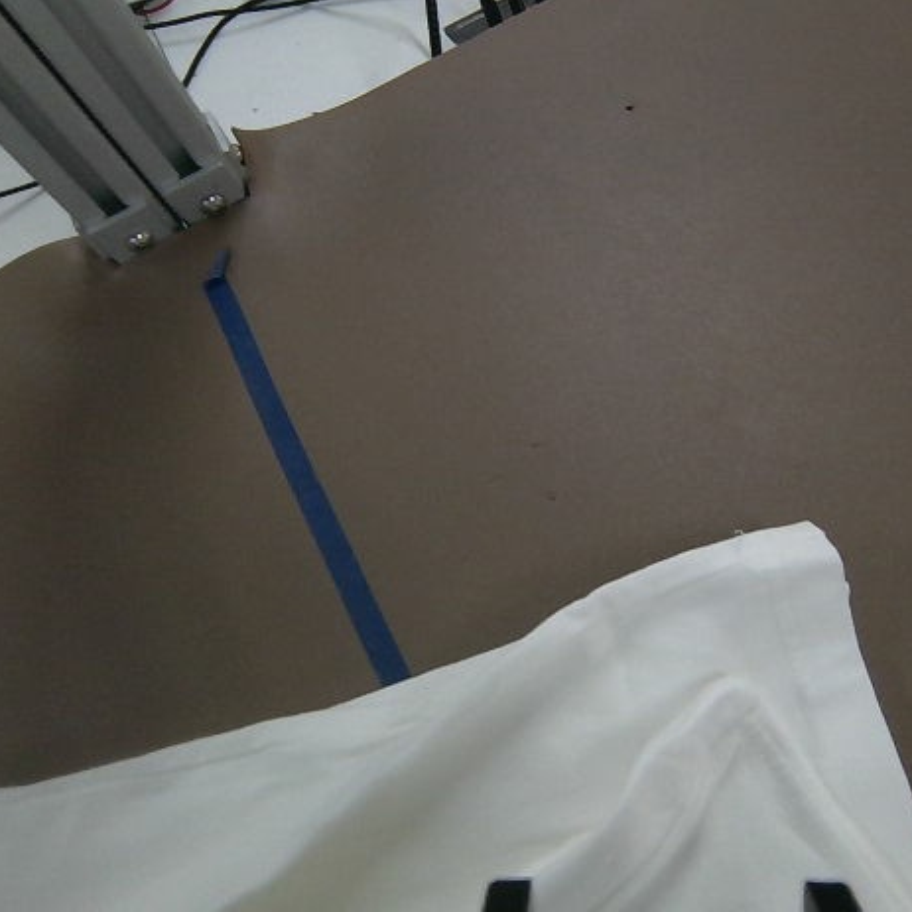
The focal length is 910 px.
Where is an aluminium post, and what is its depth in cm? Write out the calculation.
Pixel: (93, 146)
Opposite edges: (10, 153), (154, 40)
Size in pixels = √((154 - 10)² + (153 - 40)²) = 183 px
Physical size ≈ 6.5 cm
Depth = focal length × physical size / size in pixels = 910 × 6.5 / 183 = 32.3 cm
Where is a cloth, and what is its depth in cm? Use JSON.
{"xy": [607, 753], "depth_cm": 27.5}
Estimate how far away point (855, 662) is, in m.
0.276
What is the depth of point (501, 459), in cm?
32.4
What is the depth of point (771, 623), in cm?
28.4
